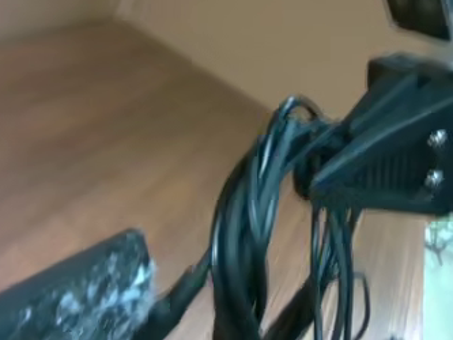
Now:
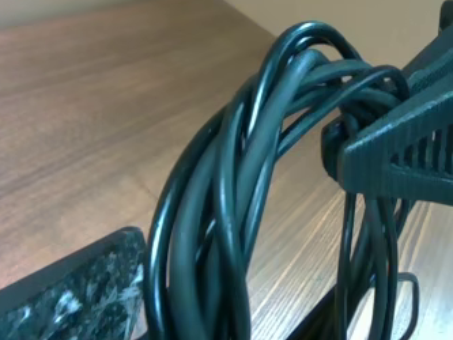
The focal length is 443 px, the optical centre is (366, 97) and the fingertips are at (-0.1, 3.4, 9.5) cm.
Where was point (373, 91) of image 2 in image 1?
[332, 138]
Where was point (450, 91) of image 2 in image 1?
[383, 132]
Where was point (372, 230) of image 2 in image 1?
[333, 235]
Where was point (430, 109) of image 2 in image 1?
[370, 146]
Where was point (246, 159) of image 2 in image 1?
[264, 190]
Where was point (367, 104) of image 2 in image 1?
[328, 147]
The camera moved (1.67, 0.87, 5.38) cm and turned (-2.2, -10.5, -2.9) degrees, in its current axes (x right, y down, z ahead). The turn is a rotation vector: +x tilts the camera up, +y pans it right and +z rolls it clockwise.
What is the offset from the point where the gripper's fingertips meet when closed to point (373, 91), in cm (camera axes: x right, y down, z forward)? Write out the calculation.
Same point in image 1: (332, 138)
Lens distortion: small
Corrected for the turn = (332, 138) rotated by (2.2, 10.5, 2.9) degrees = (412, 121)
Parallax in x = 412 − 373 = 39 px
Pixels from centre = 412 − 366 = 46 px
Depth = (focal length × move right − pixels from centre × move ahead) / parallax = (443 × 1.67 − 46 × 5.38) / 39 = (739.81 − 247.48) / 39 = 492.33 / 39 = 12.6 cm
Right of the camera = (x − centre x) × depth / focal length = (373 − 366) × 12.6 / 443 = 0.2 cm
Down from the camera = (y − centre y) × depth / focal length = (91 − 97) × 12.6 / 443 = -0.2 cm
From the fingertips = (right, down, depth) − fingertips = (0.2, -0.2, 12.6) − (-0.1, 3.4, 9.5) = (0.3, -3.6, 3.1) cm
Between the fingers? no
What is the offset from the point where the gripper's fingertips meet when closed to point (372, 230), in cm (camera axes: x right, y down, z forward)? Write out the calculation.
Same point in image 1: (333, 235)
Lens distortion: small
Corrected for the turn = (333, 235) rotated by (2.2, 10.5, 2.9) degrees = (408, 217)
Parallax in x = 408 − 372 = 36 px
Pixels from centre = 408 − 366 = 42 px
Depth = (focal length × move right − pixels from centre × move ahead) / parallax = (443 × 1.67 − 42 × 5.38) / 36 = (739.81 − 225.96) / 36 = 513.85 / 36 = 14.3 cm
Right of the camera = (x − centre x) × depth / focal length = (372 − 366) × 14.3 / 443 = 0.2 cm
Down from the camera = (y − centre y) × depth / focal length = (230 − 97) × 14.3 / 443 = 4.3 cm
From the fingertips = (right, down, depth) − fingertips = (0.2, 4.3, 14.3) − (-0.1, 3.4, 9.5) = (0.3, 0.9, 4.8) cm
Between the fingers? no
